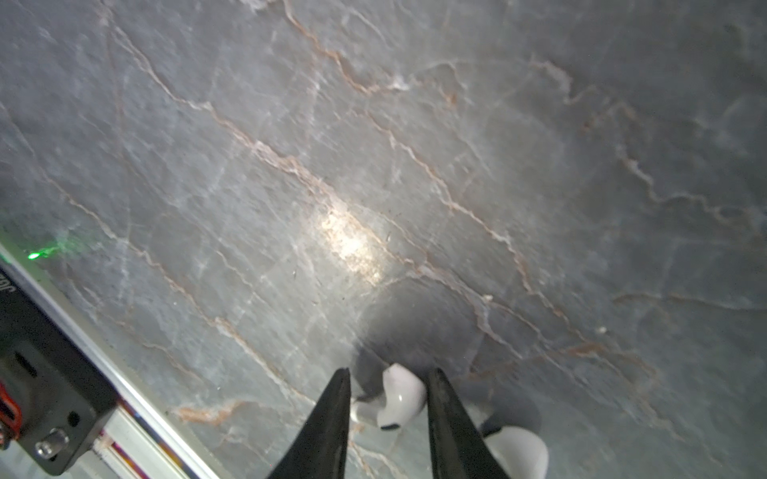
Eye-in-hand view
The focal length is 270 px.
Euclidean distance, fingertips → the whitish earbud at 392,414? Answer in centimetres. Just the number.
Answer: 1.0
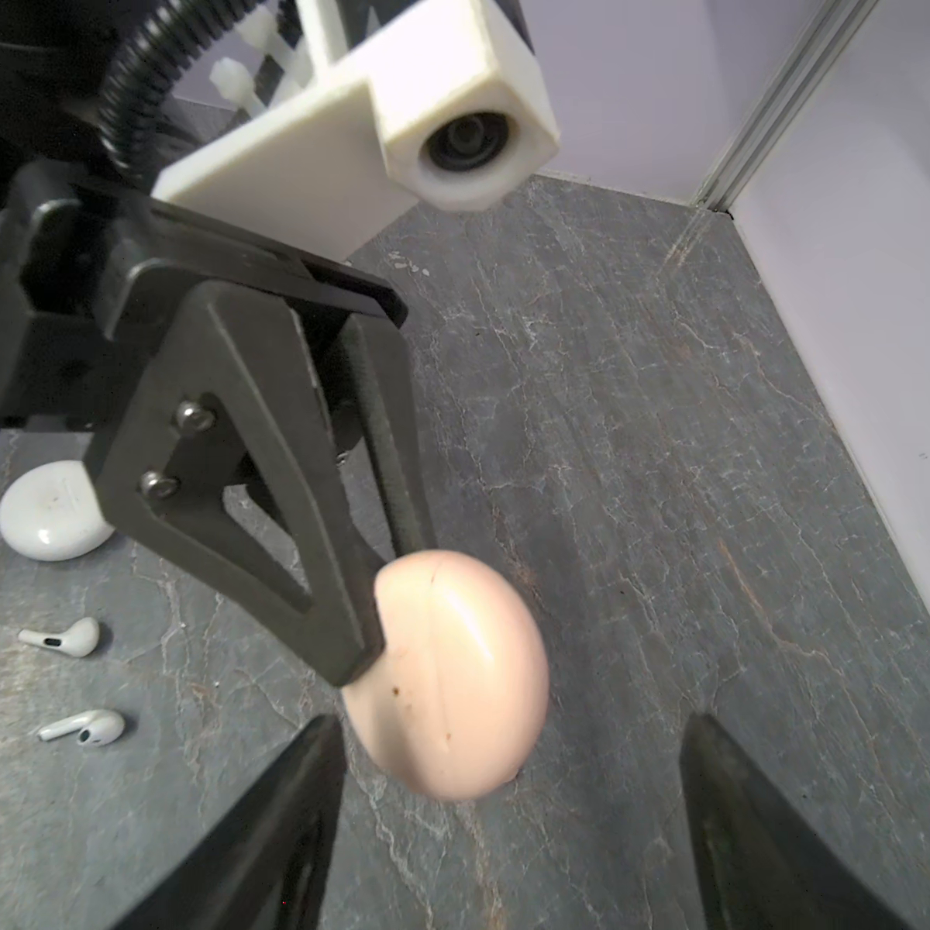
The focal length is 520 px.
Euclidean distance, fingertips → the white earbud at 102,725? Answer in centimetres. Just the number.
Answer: 23.5
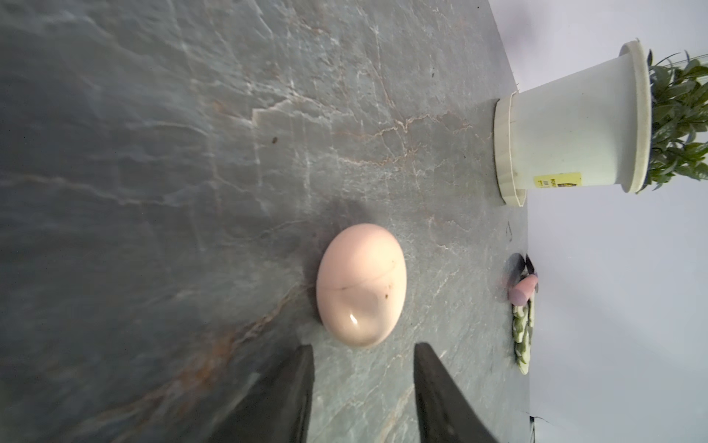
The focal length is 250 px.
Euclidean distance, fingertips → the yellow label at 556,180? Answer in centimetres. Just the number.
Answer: 37.7
